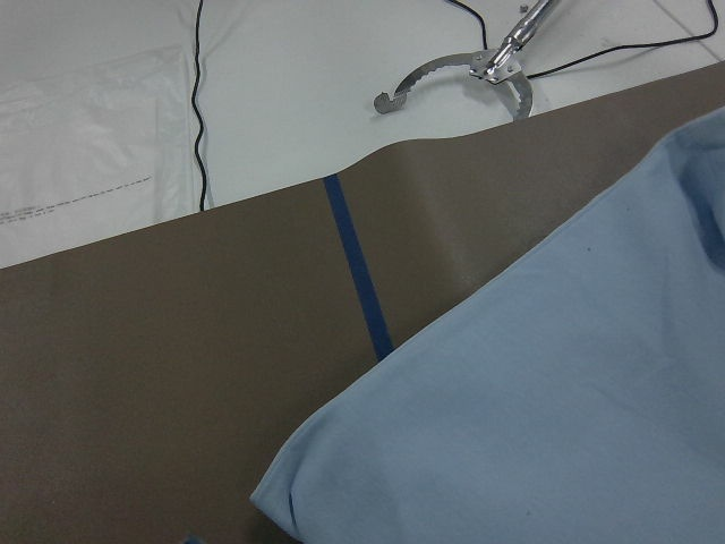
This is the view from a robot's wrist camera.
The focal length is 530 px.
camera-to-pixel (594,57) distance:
550 mm
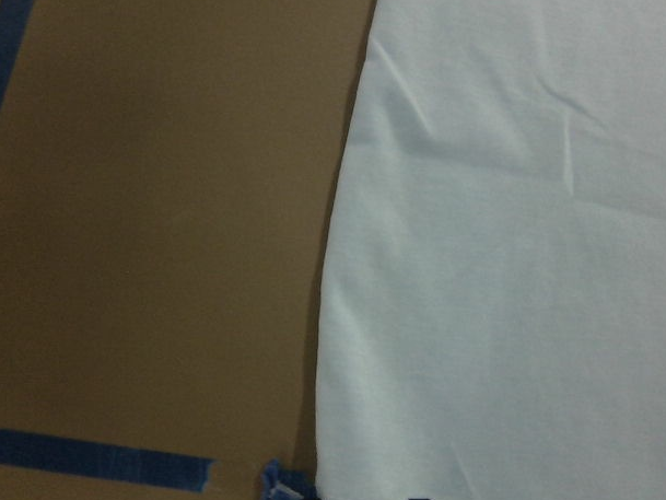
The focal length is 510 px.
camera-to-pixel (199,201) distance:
167 mm
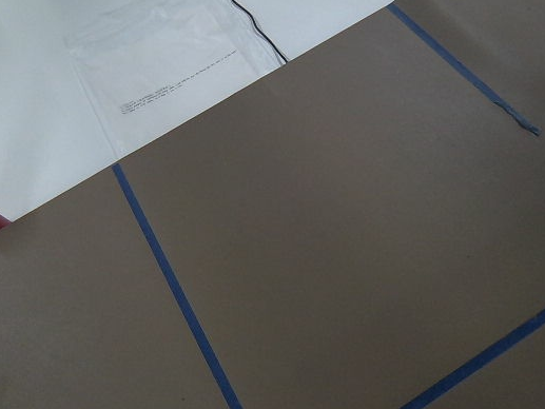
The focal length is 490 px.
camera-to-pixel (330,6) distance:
798 mm
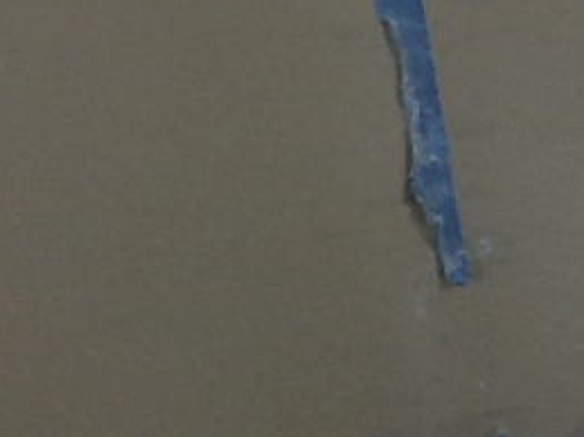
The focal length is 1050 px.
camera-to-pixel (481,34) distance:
212 mm
